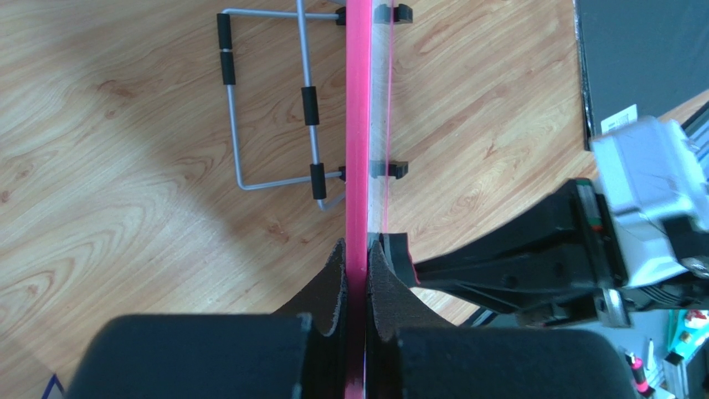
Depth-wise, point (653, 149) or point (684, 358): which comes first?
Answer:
Point (653, 149)
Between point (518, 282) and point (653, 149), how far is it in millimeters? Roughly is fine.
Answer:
Roughly 98 millimetres
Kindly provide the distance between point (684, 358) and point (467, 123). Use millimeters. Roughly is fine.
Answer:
Roughly 844 millimetres
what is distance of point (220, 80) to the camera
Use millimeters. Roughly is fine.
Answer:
Roughly 310 millimetres
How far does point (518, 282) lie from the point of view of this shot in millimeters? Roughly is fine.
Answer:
Roughly 204 millimetres
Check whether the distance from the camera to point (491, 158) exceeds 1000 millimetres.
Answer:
No
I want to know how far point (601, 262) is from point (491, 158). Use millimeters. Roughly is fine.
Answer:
Roughly 301 millimetres
